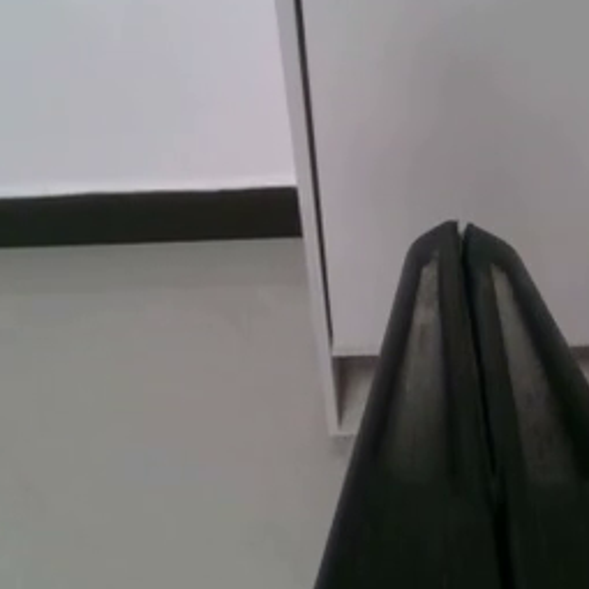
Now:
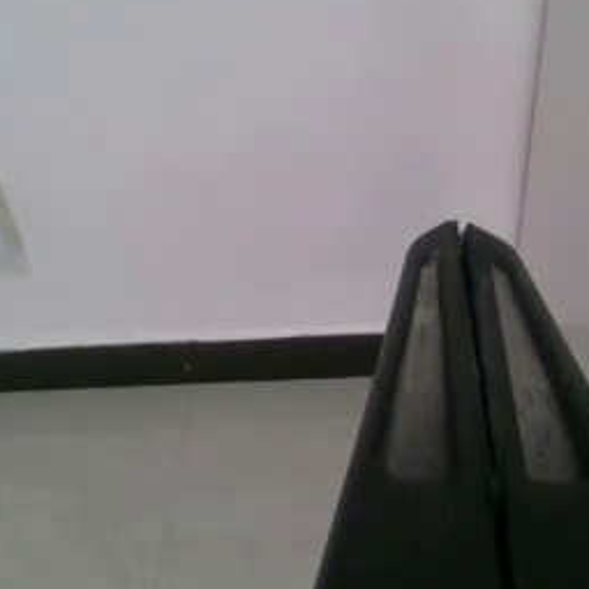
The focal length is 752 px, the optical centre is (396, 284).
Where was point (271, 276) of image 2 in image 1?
[24, 117]
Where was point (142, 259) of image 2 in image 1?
out of view
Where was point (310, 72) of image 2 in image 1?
out of view
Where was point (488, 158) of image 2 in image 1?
out of view
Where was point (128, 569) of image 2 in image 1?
out of view
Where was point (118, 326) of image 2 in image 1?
out of view
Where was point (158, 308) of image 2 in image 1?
out of view
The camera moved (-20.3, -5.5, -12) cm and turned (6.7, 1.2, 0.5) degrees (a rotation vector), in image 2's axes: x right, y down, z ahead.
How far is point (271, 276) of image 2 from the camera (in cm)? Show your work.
Match in image 1: (24, 117)
Lens distortion: small
Without the rotation = (24, 117) rotated by (-6.7, -1.2, -0.5) degrees = (10, 209)
Shift in x = 10 − 271 = -261 px
Pixels from centre = 10 − 396 = -386 px
Depth = (focal length × move right − pixels from centre × move ahead) / shift = (752 × (-20.3) − (-386) × (-12)) / (-261) = (-15265.6 − 4632) / (-261) = -19897.6 / (-261) = 76.2 cm
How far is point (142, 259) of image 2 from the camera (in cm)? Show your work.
Match in image 1: out of view, so can't triangulate
Estimated depth ≈ 72.8 cm
